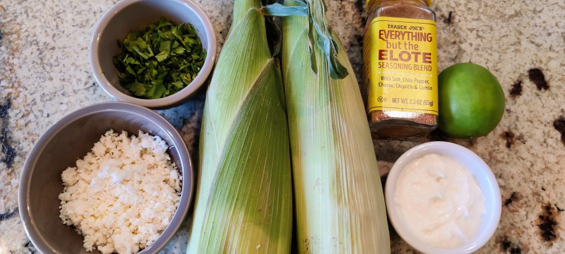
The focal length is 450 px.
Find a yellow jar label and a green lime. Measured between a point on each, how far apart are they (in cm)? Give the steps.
Yellow jar label: at (401, 65), depth: about 29.5 cm
Green lime: at (469, 101), depth: about 29.5 cm
Difference in the image plane: about 5.0 cm
Depth difference = 29.5 - 29.5 = 0.0 cm
Straight-line distance = sqrt(difference in the image plane^2 + depth difference^2) = sqrt(5.0^2 + 0.0^2) = 5.0 cm
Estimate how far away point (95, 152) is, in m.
0.295
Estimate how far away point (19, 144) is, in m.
0.328
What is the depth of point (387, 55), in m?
0.296
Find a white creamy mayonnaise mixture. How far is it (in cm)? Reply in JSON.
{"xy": [440, 201], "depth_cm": 29.3}
